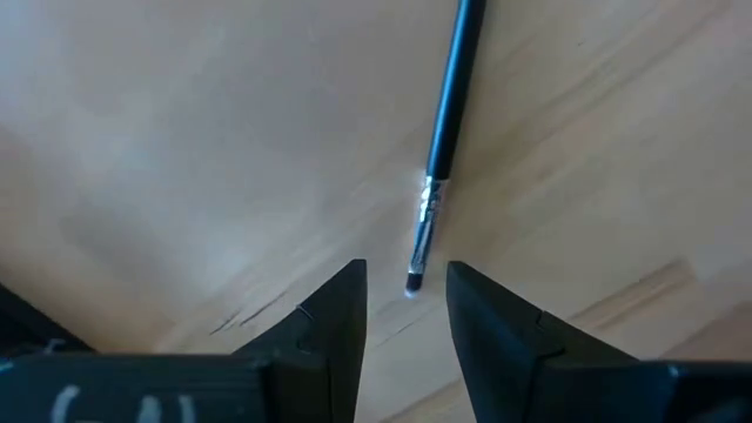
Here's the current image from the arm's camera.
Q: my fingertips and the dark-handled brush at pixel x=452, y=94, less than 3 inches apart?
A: yes
